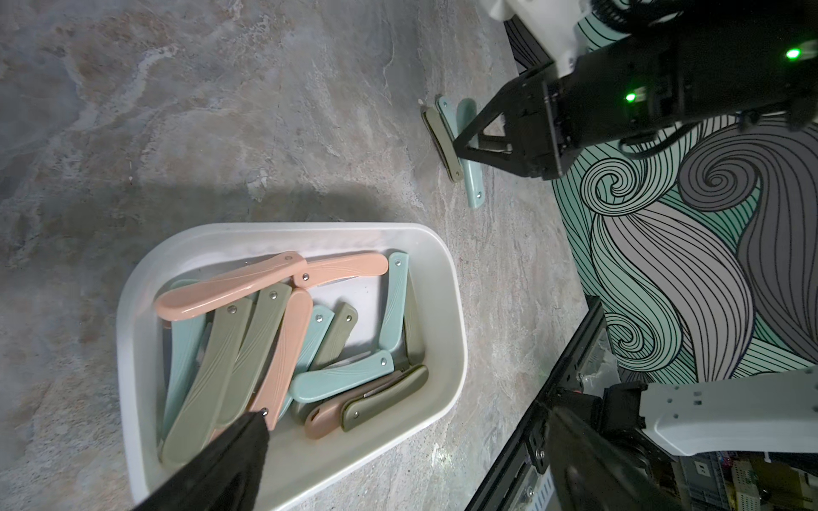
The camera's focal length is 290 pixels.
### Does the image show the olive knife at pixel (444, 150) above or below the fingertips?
above

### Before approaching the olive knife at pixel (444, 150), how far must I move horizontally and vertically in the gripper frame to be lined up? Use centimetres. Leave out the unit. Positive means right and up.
5.7, 3.6

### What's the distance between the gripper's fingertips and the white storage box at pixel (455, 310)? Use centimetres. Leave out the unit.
19.7

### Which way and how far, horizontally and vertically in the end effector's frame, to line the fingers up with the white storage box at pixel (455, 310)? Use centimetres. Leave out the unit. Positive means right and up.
5.2, -8.2

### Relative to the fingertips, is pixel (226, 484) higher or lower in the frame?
lower

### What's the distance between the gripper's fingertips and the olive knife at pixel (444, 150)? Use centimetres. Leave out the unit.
36.2

